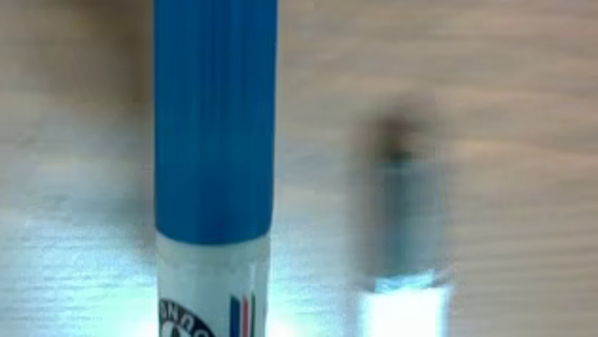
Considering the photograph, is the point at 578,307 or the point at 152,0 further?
the point at 578,307

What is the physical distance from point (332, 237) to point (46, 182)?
85mm

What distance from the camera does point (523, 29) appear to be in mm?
185

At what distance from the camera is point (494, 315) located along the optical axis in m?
0.204

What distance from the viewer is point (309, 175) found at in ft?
0.593

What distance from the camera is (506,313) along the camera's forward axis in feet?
0.673

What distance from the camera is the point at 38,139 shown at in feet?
0.529

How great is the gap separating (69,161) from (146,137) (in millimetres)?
23

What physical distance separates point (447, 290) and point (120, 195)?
0.344 ft

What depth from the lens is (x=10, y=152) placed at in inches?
6.31

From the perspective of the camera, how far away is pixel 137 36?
0.529ft

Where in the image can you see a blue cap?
(216, 50)

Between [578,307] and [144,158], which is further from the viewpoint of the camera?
[578,307]

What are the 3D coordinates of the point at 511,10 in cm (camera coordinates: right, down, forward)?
(5.7, -4.3, 18.3)

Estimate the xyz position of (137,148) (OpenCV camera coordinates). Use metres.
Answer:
(-0.046, -0.006, 0.168)

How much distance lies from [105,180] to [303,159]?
0.057m

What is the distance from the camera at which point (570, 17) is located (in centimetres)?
18.7
